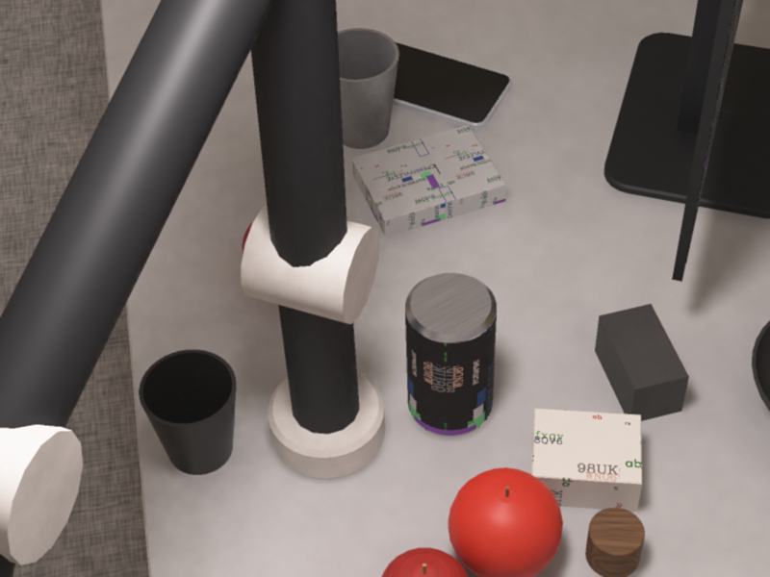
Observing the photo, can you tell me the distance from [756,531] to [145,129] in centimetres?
57.6

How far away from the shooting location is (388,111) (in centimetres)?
131.6

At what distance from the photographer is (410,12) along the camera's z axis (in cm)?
146.5

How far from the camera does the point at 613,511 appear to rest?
40.83 inches

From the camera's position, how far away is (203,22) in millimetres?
726

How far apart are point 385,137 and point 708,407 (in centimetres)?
39.9

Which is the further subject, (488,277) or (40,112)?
(40,112)

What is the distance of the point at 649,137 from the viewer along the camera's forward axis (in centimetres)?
132.1

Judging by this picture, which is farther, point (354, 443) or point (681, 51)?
point (681, 51)

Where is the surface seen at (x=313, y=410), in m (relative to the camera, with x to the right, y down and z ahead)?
(-0.052, 0.088, 1.065)

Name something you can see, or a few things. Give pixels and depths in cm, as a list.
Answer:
- box (428,180): 127.7 cm
- block (641,363): 111.0 cm

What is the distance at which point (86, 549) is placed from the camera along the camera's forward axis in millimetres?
1807

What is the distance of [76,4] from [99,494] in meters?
1.016

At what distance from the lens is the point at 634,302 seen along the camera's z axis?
120.7cm

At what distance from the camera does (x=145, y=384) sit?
107.3cm

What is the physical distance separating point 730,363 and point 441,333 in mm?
268

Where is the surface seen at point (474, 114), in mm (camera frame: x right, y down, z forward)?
(82, -160, 1351)

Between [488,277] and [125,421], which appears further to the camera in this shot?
[125,421]
